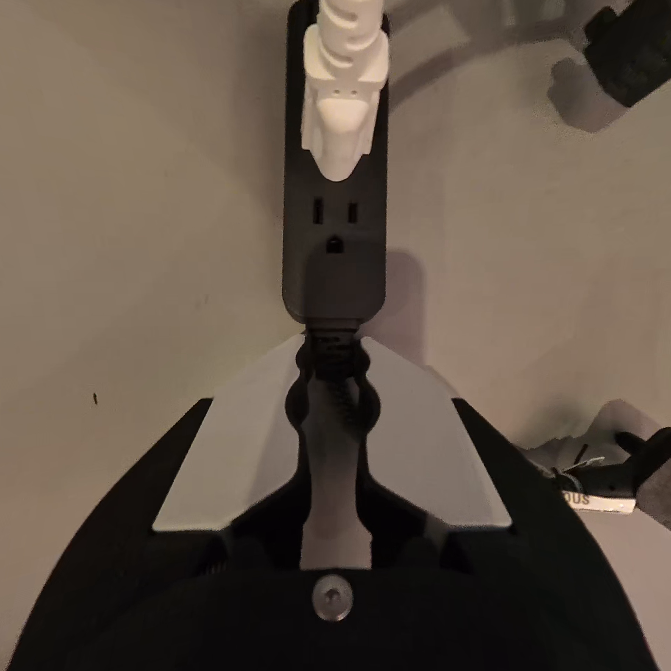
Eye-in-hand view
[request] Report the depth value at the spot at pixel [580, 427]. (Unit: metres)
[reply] ~0.150 metres
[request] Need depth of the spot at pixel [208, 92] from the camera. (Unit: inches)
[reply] ~6.1 inches
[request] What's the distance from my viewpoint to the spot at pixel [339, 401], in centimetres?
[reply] ~14.7 centimetres
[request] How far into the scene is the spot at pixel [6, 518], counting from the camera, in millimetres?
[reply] ~135 millimetres
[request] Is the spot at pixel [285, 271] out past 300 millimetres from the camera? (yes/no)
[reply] no
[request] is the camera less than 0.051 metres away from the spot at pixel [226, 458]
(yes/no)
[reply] no
